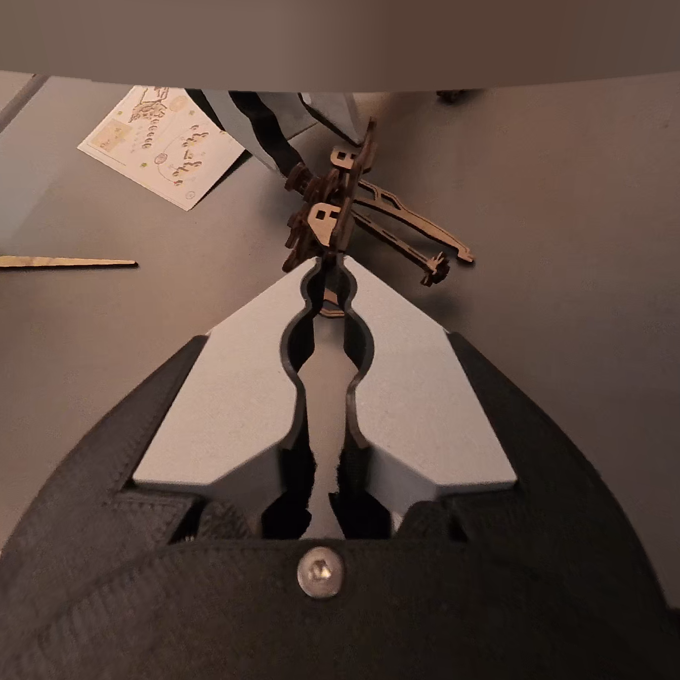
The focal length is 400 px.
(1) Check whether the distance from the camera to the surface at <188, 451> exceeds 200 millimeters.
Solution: no
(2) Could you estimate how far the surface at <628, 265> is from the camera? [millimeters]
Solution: roughly 183 millimeters
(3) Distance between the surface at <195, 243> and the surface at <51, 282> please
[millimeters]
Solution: roughly 94 millimeters
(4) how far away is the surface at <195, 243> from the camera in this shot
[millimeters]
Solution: roughly 234 millimeters
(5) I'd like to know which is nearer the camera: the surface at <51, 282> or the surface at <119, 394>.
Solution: the surface at <119, 394>
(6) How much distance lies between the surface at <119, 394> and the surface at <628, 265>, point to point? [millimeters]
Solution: roughly 252 millimeters
